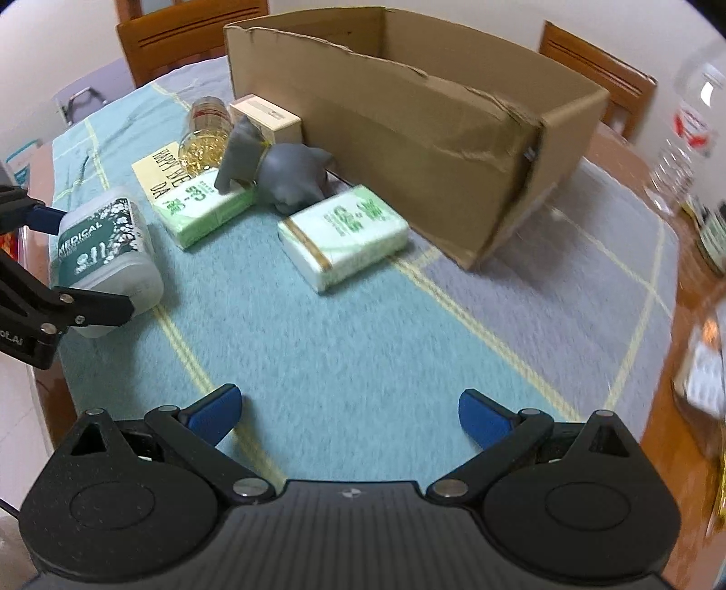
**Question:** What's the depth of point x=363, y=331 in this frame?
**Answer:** around 0.174 m

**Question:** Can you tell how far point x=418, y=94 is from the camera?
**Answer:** around 0.137 m

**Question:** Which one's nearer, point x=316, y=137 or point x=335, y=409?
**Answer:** point x=335, y=409

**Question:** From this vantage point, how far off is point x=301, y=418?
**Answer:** around 0.149 m

